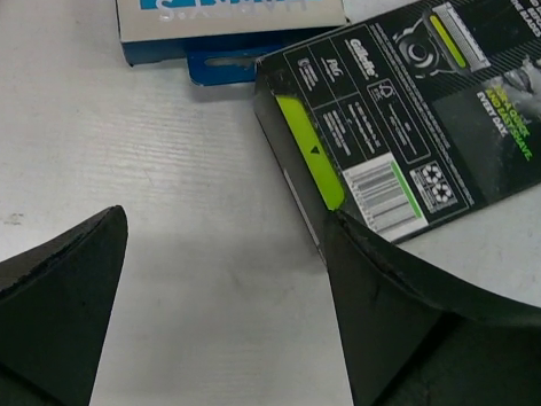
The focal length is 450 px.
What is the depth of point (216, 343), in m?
0.232
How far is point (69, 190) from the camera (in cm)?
22.9
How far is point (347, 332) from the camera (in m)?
0.120
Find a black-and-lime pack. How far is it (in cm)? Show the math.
Pixel: (418, 114)
Edge pixels: (421, 1), (494, 201)
Size in pixels = √((494 − 421)² + (201 − 1)²) = 213 px
Actual size ≈ 9.5 cm
Distance from the camera = focal length × actual size ÷ size in pixels = 450 × 9.5 ÷ 213 = 20.1 cm
